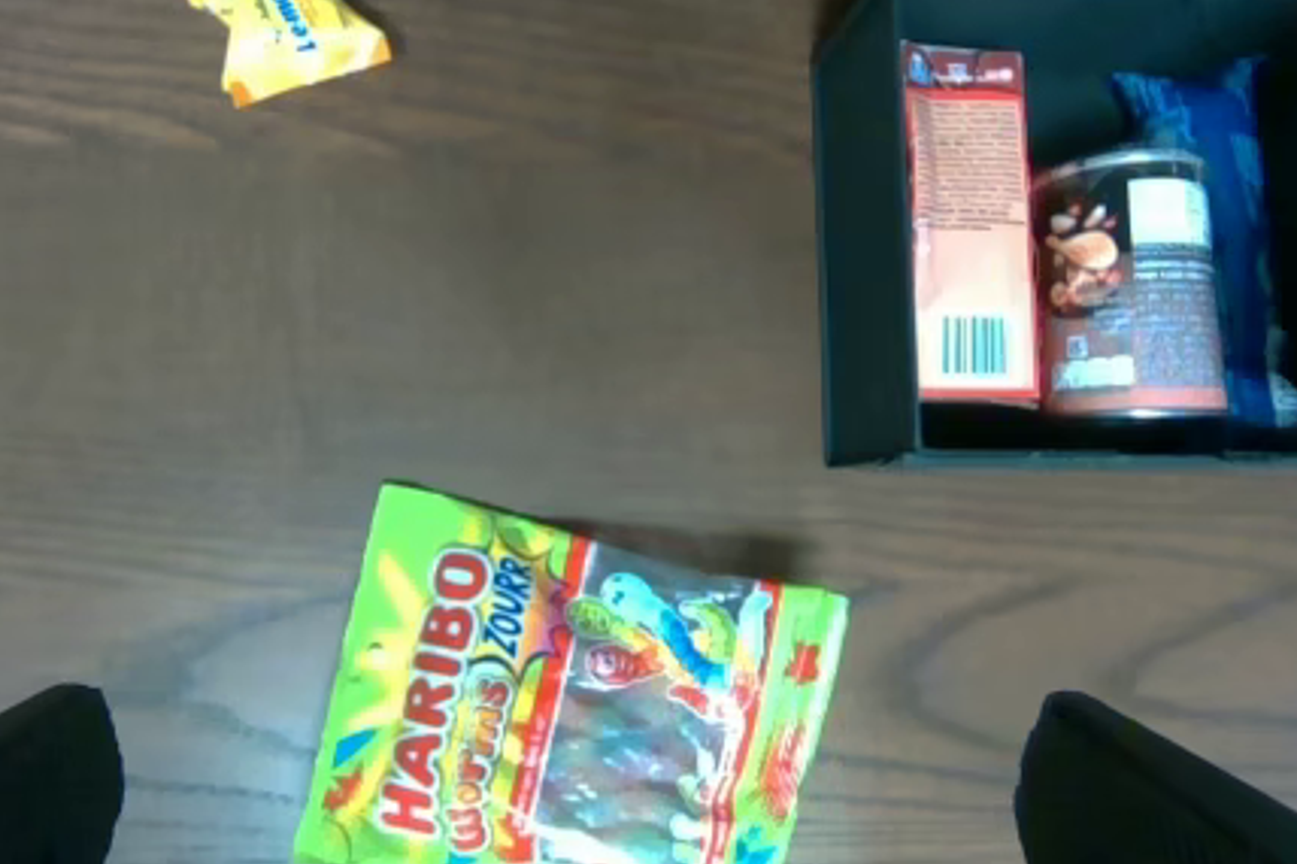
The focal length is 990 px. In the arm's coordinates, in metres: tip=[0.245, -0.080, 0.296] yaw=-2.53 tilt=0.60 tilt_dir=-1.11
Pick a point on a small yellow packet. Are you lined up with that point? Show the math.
Small yellow packet: pixel (307, 40)
Where the gripper would land if it went straight down: (480, 583)
Offset right in the image ≈ -0.073 m
Offset up in the image ≈ 0.206 m
Image right, in the arm's axes = (cos(yaw), sin(yaw)) = (cos(-2.53), sin(-2.53)) = (-0.819, -0.574)
Image up, in the arm's axes = (-sin(yaw), cos(yaw)) = (0.574, -0.819)
Move = offset right × image right + offset up × image up = -0.073 × (-0.819, -0.574) + 0.206 × (0.574, -0.819) = (0.178, -0.127) m
Target = tip + move = (0.245, -0.080) + (0.178, -0.127) = (0.423, -0.207) m
Length of the move = √(0.178² + (-0.127)²) = 0.219 m
Lined up (within 0.02 m)? 0.219 ≥ 0.02, so no
